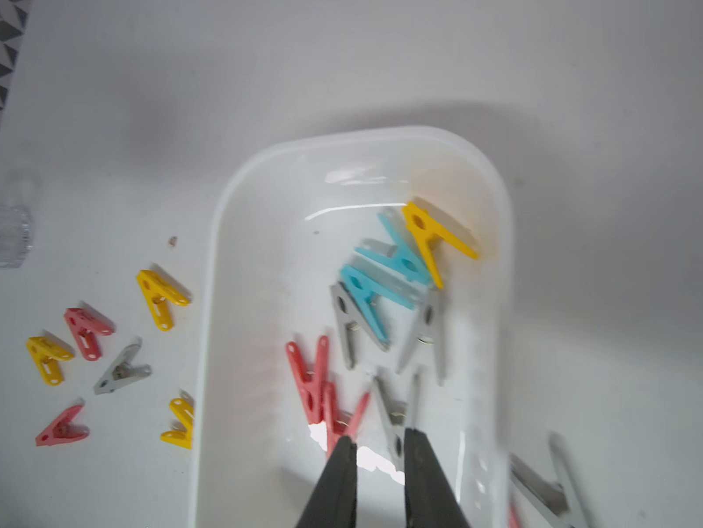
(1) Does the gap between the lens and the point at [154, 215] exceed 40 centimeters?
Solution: no
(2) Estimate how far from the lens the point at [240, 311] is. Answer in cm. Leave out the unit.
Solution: 18.8
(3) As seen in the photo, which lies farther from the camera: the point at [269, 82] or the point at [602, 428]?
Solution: point at [269, 82]
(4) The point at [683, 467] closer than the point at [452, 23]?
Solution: yes
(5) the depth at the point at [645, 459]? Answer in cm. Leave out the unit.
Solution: 15.6
